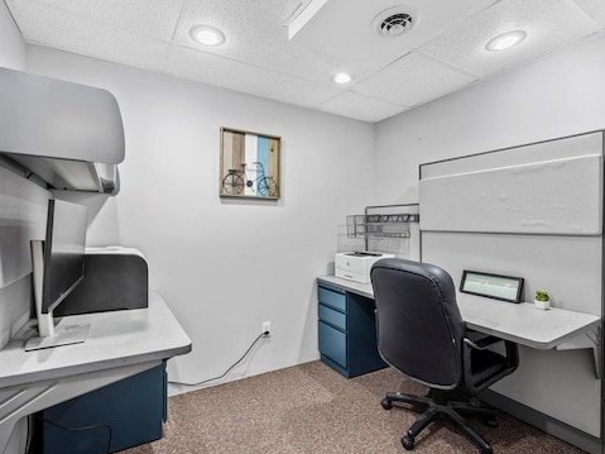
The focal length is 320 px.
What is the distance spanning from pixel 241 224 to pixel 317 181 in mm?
829

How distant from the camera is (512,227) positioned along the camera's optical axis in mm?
2111

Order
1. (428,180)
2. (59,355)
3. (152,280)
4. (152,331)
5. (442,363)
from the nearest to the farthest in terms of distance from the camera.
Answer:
(59,355) → (152,331) → (442,363) → (152,280) → (428,180)

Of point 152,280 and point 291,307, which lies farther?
point 291,307

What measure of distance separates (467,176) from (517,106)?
0.53 m

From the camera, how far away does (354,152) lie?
10.4ft

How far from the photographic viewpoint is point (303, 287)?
2.86m

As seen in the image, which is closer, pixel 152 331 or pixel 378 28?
pixel 152 331

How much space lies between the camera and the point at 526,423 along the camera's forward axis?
6.88 feet

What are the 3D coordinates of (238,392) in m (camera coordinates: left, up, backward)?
(0.48, -1.21, -2.36)

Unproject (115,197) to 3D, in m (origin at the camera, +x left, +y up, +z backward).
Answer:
(1.23, 0.19, -2.06)

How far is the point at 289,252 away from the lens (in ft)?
9.15

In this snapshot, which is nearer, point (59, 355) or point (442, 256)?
point (59, 355)

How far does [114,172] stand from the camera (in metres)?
1.73

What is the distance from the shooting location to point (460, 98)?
2.54 metres

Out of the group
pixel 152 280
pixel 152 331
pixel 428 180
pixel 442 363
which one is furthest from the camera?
pixel 428 180

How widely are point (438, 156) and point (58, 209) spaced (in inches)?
102

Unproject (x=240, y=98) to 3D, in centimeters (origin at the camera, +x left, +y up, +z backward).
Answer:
(50, 103, -254)

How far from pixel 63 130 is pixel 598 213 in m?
2.44

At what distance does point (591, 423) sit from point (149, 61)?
11.0 feet

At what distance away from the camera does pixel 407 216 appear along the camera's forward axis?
9.58 ft

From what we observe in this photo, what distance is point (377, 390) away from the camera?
242 centimetres

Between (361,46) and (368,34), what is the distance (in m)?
0.12
